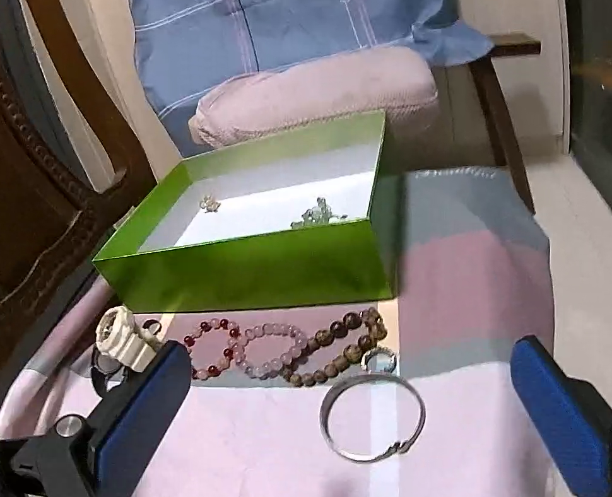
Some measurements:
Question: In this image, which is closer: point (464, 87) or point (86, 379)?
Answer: point (86, 379)

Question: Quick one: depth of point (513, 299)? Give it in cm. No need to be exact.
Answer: 24

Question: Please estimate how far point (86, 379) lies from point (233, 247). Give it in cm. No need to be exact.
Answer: 20

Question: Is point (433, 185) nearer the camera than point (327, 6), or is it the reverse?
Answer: point (433, 185)

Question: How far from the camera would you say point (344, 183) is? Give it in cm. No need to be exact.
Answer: 43

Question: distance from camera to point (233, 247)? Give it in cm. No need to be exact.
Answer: 28

